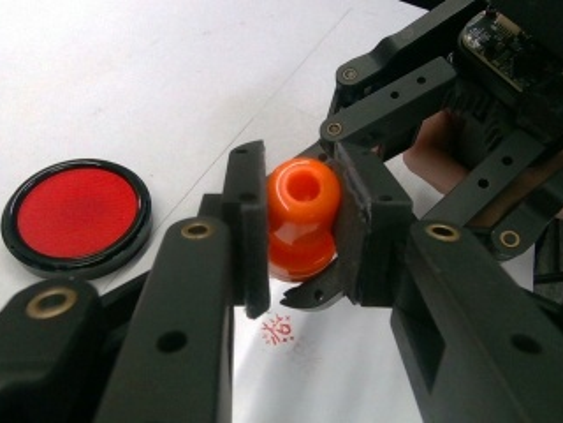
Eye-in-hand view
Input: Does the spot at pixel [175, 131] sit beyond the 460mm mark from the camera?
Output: No
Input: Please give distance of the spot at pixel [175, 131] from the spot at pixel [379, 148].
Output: 143mm
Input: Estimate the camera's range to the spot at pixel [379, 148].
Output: 160mm
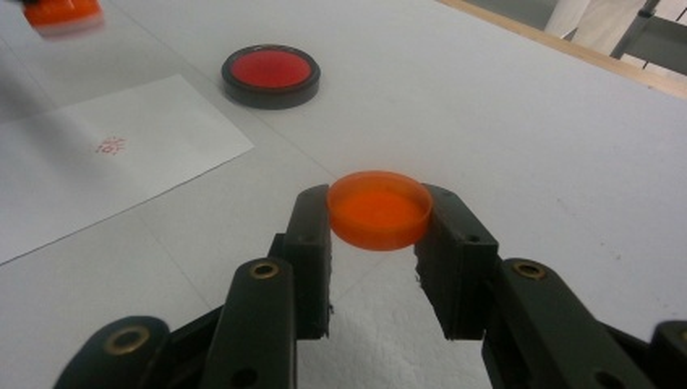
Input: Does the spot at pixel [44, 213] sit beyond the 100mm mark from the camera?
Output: Yes
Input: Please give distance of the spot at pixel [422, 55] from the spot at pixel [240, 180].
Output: 209mm
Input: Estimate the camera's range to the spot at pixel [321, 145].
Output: 216mm
